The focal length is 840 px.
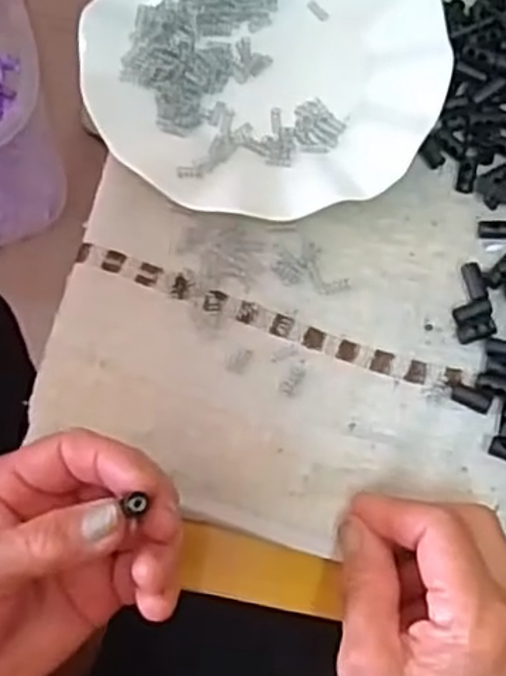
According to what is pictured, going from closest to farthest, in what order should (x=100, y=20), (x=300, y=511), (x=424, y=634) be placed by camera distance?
(x=424, y=634) < (x=300, y=511) < (x=100, y=20)

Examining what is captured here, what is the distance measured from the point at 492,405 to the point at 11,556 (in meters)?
0.21

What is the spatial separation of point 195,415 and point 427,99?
7.61 inches

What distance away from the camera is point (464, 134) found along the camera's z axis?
41.5cm

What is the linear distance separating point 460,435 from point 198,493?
122 millimetres

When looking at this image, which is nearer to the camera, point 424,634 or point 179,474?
point 424,634

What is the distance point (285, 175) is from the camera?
40.7 cm

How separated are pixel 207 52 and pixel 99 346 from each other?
16.3 centimetres

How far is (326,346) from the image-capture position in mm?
398

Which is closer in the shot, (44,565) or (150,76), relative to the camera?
(44,565)

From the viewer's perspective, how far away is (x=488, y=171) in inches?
16.25

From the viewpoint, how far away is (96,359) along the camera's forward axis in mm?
402

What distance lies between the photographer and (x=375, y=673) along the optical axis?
0.31m

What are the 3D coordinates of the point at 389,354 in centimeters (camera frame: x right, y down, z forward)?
(6.5, 0.8, 39.5)

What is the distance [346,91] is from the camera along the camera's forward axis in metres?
0.43

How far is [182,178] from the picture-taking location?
1.321 feet

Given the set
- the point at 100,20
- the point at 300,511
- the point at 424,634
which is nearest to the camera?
the point at 424,634

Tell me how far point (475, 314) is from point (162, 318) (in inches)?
5.87

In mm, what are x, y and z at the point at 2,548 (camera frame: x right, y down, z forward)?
(-91, 76, 317)

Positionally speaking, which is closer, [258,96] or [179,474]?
[179,474]

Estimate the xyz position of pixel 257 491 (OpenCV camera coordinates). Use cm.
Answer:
(0.2, 6.8, 38.0)

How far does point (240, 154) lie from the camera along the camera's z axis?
0.42 meters

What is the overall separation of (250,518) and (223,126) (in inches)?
7.61
